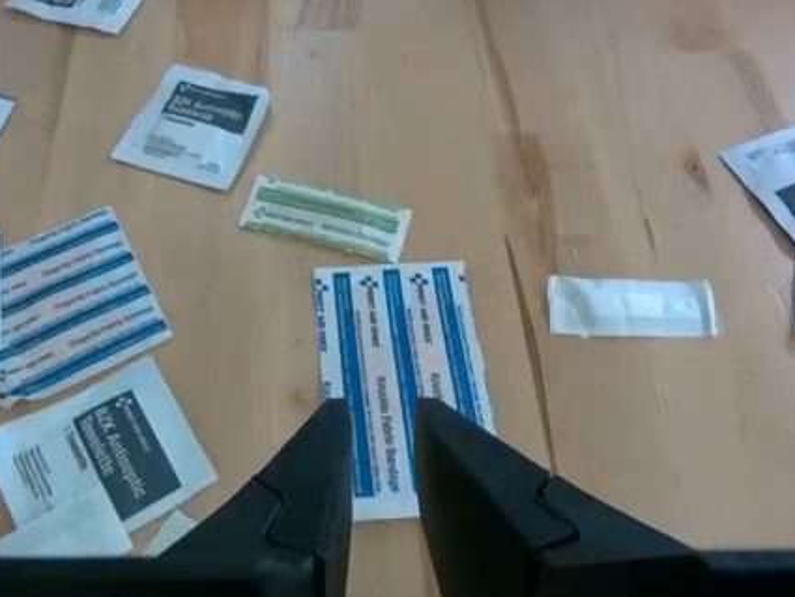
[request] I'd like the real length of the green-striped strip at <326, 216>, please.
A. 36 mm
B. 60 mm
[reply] B.
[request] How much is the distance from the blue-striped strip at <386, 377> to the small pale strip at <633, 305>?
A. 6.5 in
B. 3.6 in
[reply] B.
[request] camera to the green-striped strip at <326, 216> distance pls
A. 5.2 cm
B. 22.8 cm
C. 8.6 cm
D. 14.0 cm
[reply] B.
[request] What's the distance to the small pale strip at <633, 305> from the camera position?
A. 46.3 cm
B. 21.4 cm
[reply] B.
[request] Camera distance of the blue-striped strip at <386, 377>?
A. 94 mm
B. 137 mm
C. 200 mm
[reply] C.
